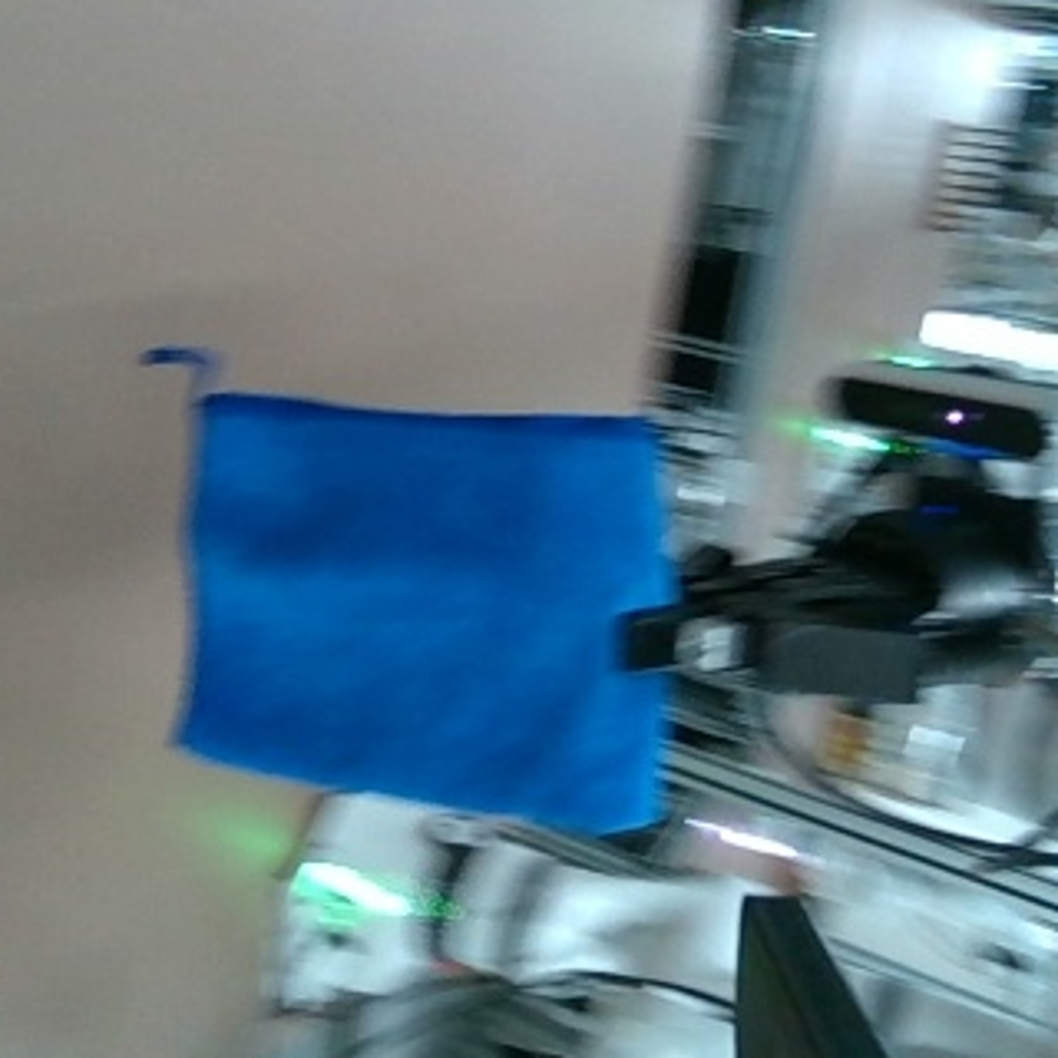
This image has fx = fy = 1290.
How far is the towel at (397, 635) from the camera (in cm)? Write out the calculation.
Physical span: about 14.1 cm
Edge pixels: (375, 791), (429, 415)
Apparent span = sqrt((429 - 375)^2 + (791 - 415)^2) = 380 px
Distance from the camera = focal length * physical span / apparent span = 1290 * 14.1 / 380 = 47.9 cm
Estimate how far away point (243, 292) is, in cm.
84.2
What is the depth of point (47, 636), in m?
0.756
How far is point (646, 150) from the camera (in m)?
1.426
